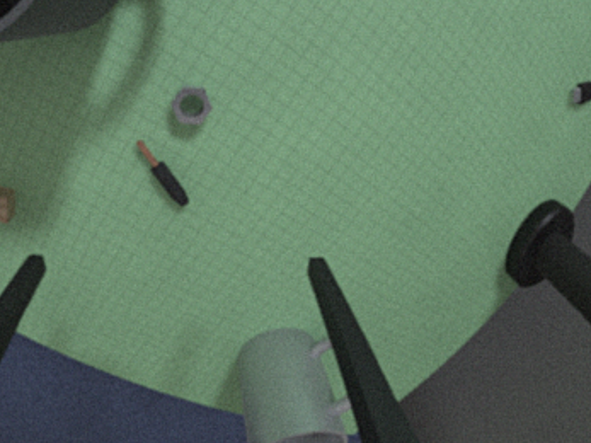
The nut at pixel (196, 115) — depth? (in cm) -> roughly 18.9 cm
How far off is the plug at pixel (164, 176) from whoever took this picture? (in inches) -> roughly 7.8 in
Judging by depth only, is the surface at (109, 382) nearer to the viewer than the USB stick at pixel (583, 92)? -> no
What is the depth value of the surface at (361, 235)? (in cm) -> roughly 26.7 cm
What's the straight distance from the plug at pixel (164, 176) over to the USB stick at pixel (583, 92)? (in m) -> roughly 0.350 m
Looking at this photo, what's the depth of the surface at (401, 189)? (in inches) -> roughly 10.1 in
